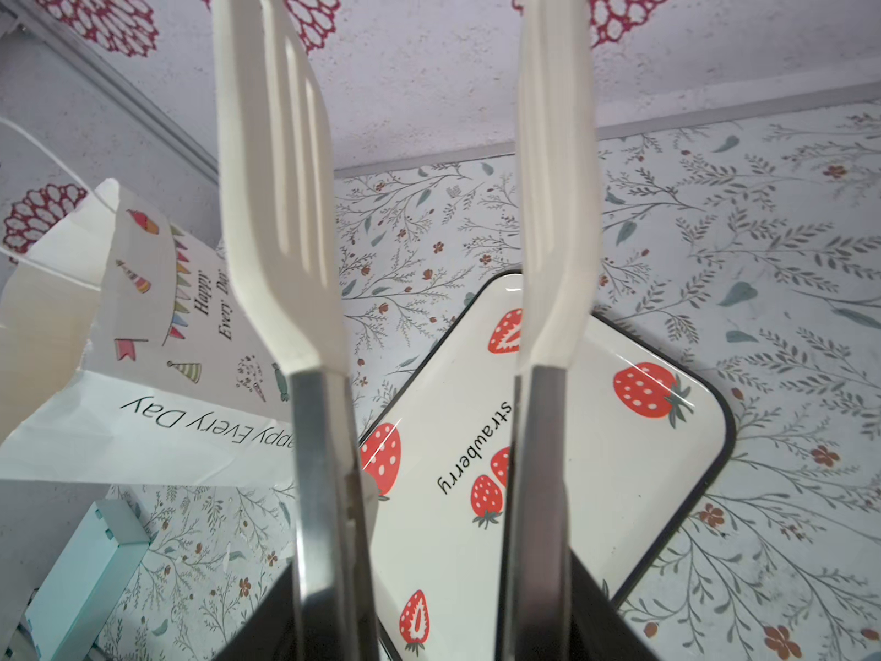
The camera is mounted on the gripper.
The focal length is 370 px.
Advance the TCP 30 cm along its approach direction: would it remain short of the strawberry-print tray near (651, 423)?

no

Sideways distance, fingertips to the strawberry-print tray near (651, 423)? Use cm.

19.4 cm right

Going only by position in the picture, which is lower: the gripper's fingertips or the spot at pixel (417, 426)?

the gripper's fingertips

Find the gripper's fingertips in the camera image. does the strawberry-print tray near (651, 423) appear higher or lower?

higher

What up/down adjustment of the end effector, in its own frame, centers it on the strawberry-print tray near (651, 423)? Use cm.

13.5 cm down

